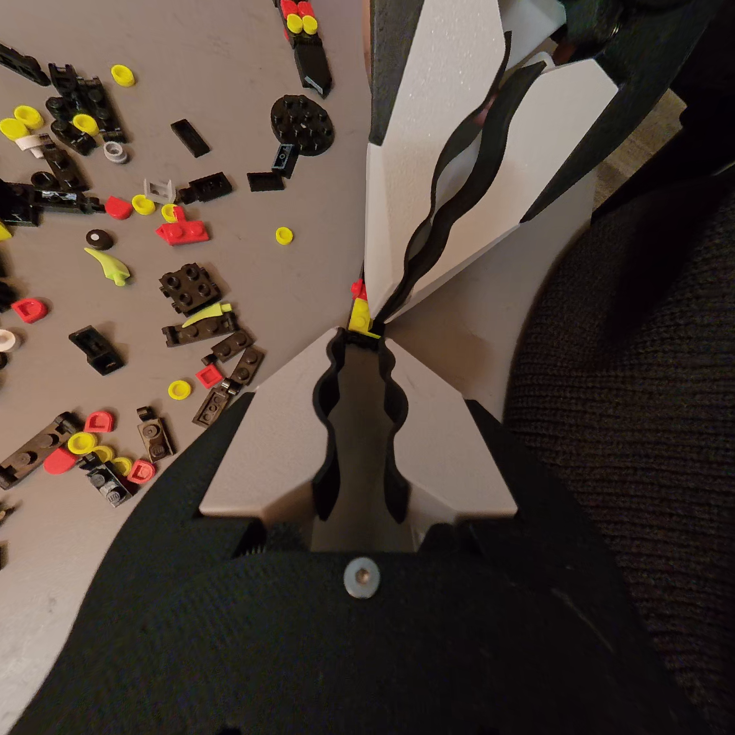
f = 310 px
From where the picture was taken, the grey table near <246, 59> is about 16 cm away.
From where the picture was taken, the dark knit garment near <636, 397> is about 14 cm away.
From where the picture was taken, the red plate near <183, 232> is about 13 cm away.
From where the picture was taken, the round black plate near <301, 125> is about 16 cm away.
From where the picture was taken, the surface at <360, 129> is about 17 cm away.
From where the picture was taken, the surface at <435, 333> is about 17 cm away.
